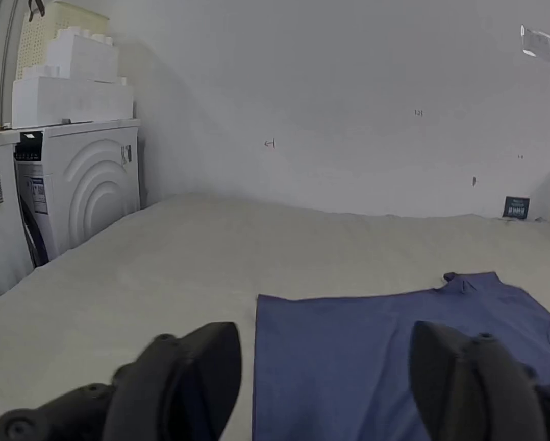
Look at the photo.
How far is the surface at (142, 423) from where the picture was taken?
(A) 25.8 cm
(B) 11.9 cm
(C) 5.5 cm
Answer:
(C)
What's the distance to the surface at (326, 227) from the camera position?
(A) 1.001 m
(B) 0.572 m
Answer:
(A)
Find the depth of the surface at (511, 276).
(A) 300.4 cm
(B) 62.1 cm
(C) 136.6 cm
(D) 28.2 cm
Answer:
(B)
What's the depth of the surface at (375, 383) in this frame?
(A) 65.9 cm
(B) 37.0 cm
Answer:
(B)
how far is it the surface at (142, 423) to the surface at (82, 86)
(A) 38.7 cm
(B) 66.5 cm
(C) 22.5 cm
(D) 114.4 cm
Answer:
(D)
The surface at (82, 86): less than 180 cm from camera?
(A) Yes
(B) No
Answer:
(A)
